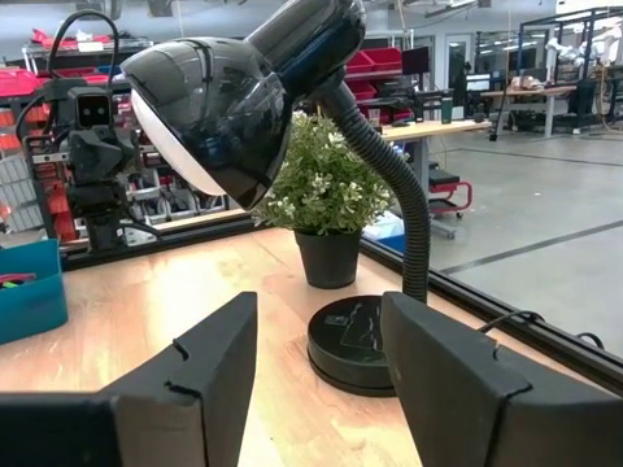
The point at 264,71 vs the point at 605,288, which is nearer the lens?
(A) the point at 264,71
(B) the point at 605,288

(A) the point at 264,71

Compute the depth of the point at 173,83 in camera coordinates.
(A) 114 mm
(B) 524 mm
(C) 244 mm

(C) 244 mm

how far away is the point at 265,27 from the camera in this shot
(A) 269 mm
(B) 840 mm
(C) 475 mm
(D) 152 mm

(A) 269 mm

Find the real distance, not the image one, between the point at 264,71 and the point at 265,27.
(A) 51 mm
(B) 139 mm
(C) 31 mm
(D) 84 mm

(C) 31 mm

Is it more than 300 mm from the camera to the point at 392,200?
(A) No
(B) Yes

(B) Yes

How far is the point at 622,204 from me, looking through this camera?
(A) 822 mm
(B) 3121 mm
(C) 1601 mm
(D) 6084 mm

(B) 3121 mm

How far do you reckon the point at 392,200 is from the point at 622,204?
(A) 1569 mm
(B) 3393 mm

(B) 3393 mm

